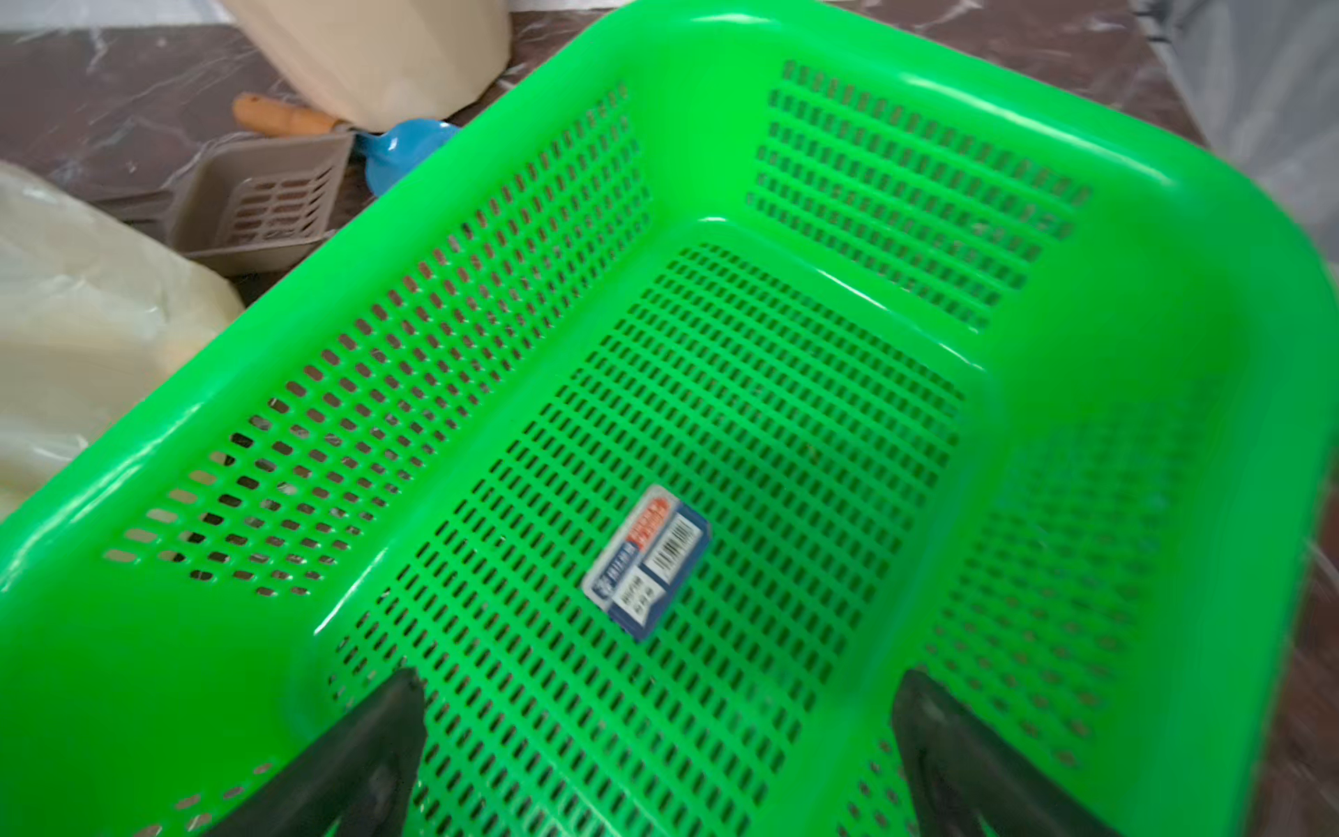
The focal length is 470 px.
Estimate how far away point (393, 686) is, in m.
0.09
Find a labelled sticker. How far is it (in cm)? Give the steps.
Pixel: (634, 579)
Edge pixels: (612, 537), (681, 585)
Size in pixels = √((681 - 612)² + (585 - 537)²) = 84 px
True size ≈ 3.6 cm
Depth = focal length · true size / size in pixels = 470 · 3.6 / 84 = 20.1 cm
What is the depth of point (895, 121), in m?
0.19
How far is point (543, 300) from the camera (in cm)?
22.7
